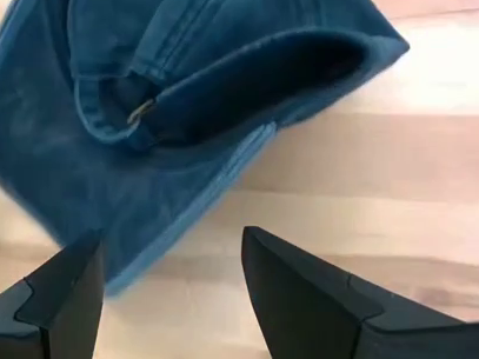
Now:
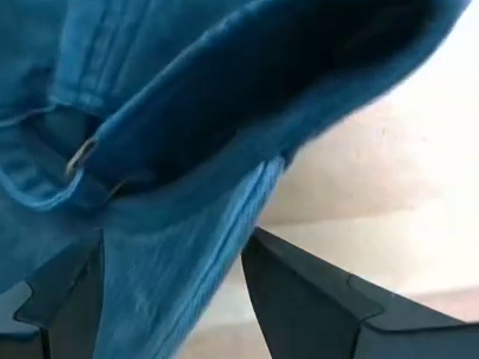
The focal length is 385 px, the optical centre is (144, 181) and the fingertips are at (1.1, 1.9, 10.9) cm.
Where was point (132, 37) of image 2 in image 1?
[195, 38]
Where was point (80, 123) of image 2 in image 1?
[142, 89]
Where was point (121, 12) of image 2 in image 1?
[192, 20]
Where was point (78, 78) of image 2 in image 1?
[153, 57]
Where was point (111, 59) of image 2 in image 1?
[177, 50]
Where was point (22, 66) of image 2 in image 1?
[112, 42]
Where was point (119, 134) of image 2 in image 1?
[173, 100]
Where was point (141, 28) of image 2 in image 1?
[203, 34]
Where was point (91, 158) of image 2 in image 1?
[148, 113]
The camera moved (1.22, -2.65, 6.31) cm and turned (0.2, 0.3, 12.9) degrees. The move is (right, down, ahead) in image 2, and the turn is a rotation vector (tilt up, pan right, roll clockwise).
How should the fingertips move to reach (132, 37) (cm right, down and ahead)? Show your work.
In image 1: (195, 38)
Lens distortion: small
Without the rotation = (195, 38) rotated by (-0.2, -0.3, -12.9) degrees = (160, 32)
Parallax in x = 160 − 132 = 28 px
Pixels from centre = 160 − 144 = 16 px
Depth = (focal length × move right − pixels from centre × move ahead) ÷ parallax = (385 × 1.22 − 16 × 6.31) ÷ 28 = (469.7 − 100.96) ÷ 28 = 368.74 ÷ 28 = 13.2 cm
Right of the camera = (x − centre x) × depth ÷ focal length = (132 − 144) × 13.2 ÷ 385 = -0.4 cm
Down from the camera = (y − centre y) × depth ÷ focal length = (37 − 181) × 13.2 ÷ 385 = -4.9 cm
Offset = (right, down, depth) − fingertips = (-0.4, -4.9, 13.2) − (1.1, 1.9, 10.9) = (-1.5, -6.8, 2.3) cm
Between the fingers? no
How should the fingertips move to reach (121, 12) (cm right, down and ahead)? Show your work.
In image 1: (192, 20)
Lens distortion: small
Without the rotation = (192, 20) rotated by (-0.2, -0.3, -12.9) degrees = (153, 15)
Parallax in x = 153 − 121 = 32 px
Pixels from centre = 153 − 144 = 9 px
Depth = (focal length × move right − pixels from centre × move ahead) ÷ parallax = (385 × 1.22 − 9 × 6.31) ÷ 32 = (469.7 − 56.79) ÷ 32 = 412.91 ÷ 32 = 12.9 cm
Right of the camera = (x − centre x) × depth ÷ focal length = (121 − 144) × 12.9 ÷ 385 = -0.8 cm
Down from the camera = (y − centre y) × depth ÷ focal length = (12 − 181) × 12.9 ÷ 385 = -5.7 cm
Offset = (right, down, depth) − fingertips = (-0.8, -5.7, 12.9) − (1.1, 1.9, 10.9) = (-1.9, -7.6, 2.0) cm
Between the fingers? no
